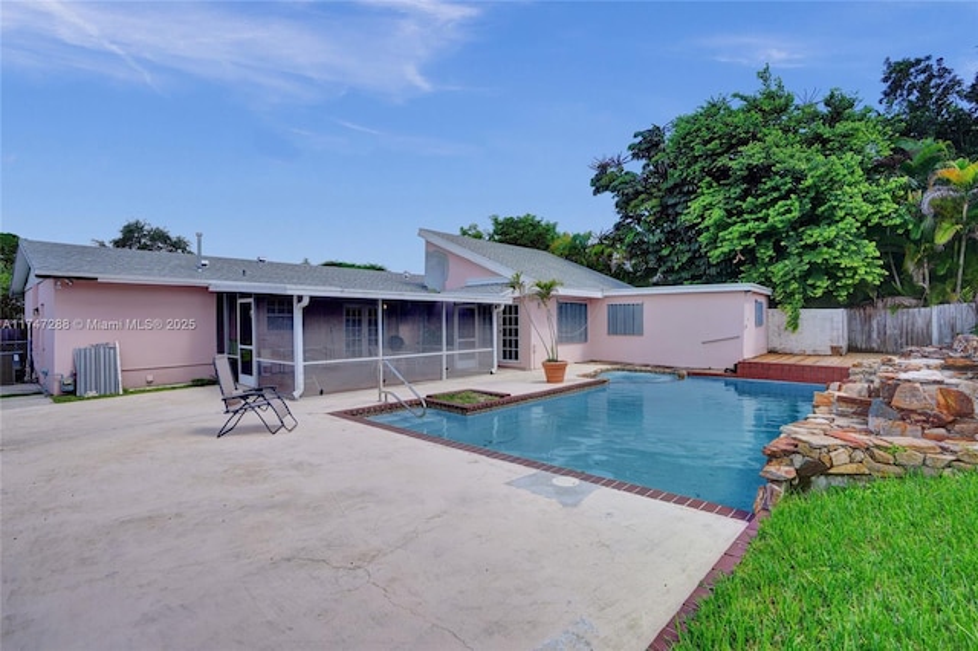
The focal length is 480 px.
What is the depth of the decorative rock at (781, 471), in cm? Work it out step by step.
Edges: (761, 472), (797, 475)
Actual size: about 34.4 cm
Size in the image = sqrt((797 - 761)^2 + (475 - 472)^2) = 36 px
Distance from the camera = focal length * actual size / size in the image = 480 * 34.4 / 36 = 458.7 cm
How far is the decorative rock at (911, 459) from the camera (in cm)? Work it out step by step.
Edges: (894, 458), (924, 458)
Actual size: about 27.3 cm
Size in the image = 924 - 894 = 30 px
Distance from the camera = focal length * actual size / size in the image = 480 * 27.3 / 30 = 436.8 cm
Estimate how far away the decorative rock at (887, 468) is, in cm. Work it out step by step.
Edges: (863, 461), (905, 473)
Actual size: about 41.5 cm
Size in the image = sqrt((905 - 863)^2 + (473 - 461)^2) = 44 px
Distance from the camera = focal length * actual size / size in the image = 480 * 41.5 / 44 = 452.7 cm
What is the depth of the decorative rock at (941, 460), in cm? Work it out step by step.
Edges: (924, 457), (954, 460)
Actual size: about 27.5 cm
Size in the image = sqrt((954 - 924)^2 + (460 - 457)^2) = 30 px
Distance from the camera = focal length * actual size / size in the image = 480 * 27.5 / 30 = 440.0 cm
